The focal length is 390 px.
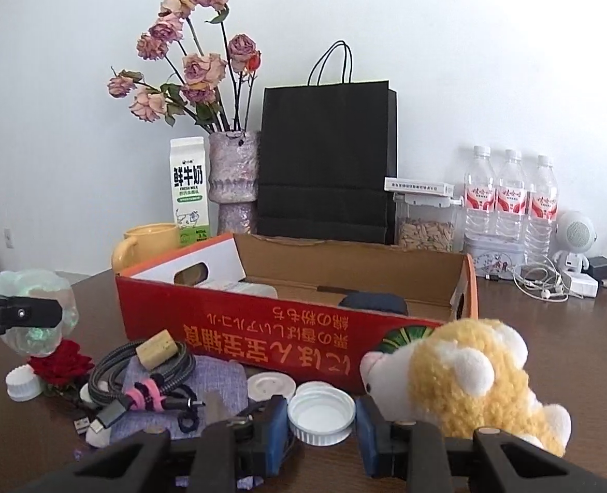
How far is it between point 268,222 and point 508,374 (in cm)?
63.7

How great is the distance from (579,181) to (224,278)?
67.9 centimetres

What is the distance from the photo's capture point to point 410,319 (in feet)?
0.809

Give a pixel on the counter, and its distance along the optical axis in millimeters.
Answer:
(605, 396), 246 millimeters

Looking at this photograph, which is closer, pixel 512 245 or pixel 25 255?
pixel 512 245

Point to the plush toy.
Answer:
[470, 380]

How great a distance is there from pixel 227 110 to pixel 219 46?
0.206 metres

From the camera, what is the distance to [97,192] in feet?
3.554

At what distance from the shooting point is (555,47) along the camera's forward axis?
57.8cm

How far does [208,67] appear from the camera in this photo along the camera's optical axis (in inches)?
25.20

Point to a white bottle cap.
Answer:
[320,416]

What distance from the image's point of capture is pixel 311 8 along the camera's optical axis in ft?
2.454

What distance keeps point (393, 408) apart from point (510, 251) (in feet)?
1.597

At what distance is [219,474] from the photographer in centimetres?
6.5

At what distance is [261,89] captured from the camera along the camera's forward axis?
82.6cm

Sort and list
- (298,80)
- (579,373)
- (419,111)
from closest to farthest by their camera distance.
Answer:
1. (579,373)
2. (419,111)
3. (298,80)

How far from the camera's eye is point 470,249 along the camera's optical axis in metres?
0.601

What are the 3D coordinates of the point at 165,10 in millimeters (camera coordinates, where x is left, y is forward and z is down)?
(267, 616, -474)

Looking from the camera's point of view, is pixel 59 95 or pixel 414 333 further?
pixel 59 95

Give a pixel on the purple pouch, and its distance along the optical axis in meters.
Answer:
[222,377], 0.273 meters

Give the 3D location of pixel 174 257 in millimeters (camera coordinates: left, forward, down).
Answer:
(150, 433, 9)
